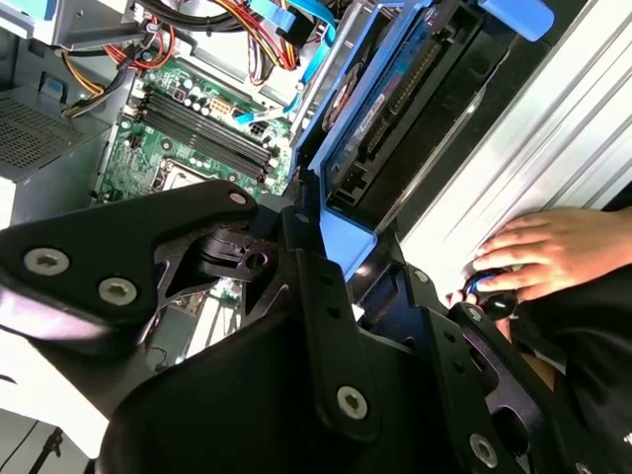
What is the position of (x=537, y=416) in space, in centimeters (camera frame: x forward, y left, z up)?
(9.2, -5.3, -4.3)

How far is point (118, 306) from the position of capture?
63mm

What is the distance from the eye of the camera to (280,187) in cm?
43.1

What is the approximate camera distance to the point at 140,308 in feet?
0.212

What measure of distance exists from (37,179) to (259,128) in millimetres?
196

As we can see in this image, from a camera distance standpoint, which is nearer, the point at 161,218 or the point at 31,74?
the point at 161,218

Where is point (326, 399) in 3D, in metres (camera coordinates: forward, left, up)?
(0.063, -0.002, -0.027)

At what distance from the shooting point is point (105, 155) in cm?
42.1

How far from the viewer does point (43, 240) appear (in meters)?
0.066

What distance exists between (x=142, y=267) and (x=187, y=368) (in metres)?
0.021

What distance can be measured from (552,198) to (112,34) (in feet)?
1.546

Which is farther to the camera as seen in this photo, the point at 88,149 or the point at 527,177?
the point at 527,177

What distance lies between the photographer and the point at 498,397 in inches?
3.99

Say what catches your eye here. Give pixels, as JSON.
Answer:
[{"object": "disk", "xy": [395, 110]}]

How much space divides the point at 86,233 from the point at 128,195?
1.333ft

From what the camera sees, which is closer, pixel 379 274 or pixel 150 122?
pixel 379 274

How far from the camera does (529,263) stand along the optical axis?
1.452 feet

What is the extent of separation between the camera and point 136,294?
66 millimetres
